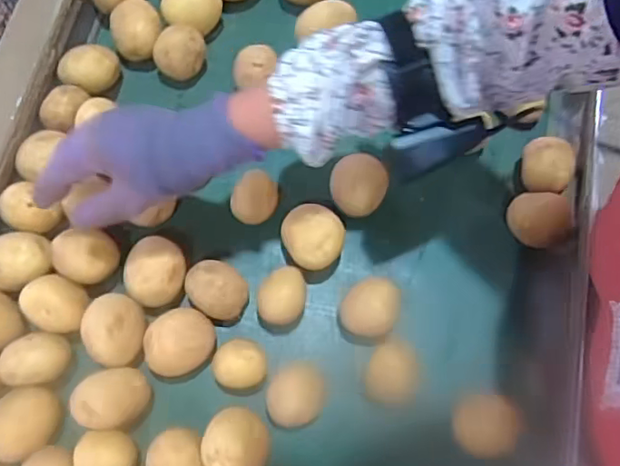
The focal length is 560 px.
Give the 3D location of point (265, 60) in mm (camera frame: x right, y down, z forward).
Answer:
(-42, -163, 533)

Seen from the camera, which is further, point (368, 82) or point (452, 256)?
point (452, 256)

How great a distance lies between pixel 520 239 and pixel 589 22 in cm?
25.2

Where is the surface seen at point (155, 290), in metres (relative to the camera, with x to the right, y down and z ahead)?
(-0.127, 0.047, 0.464)

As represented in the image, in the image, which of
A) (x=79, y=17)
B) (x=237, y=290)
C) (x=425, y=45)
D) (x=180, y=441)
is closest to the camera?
(x=425, y=45)

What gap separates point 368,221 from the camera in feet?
1.70

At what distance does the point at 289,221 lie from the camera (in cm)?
49.0

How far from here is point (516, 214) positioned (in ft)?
1.67

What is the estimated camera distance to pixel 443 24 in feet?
1.16

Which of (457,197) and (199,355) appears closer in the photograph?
(199,355)

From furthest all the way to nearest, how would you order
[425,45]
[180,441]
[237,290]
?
[237,290]
[180,441]
[425,45]

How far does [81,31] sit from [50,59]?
0.222 ft

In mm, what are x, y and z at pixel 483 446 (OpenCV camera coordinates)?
(133, 163, 427)

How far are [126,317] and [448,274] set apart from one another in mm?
289

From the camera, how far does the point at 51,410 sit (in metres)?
0.45

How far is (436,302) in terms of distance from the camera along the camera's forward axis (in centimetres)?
52.5

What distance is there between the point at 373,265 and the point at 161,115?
23.6cm

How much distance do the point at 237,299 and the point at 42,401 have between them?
0.17 meters

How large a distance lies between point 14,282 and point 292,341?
0.24 m

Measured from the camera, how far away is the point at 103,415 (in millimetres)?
415

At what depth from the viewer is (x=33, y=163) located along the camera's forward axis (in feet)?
1.64

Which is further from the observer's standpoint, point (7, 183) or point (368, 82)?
point (7, 183)

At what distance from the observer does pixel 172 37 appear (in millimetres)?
544
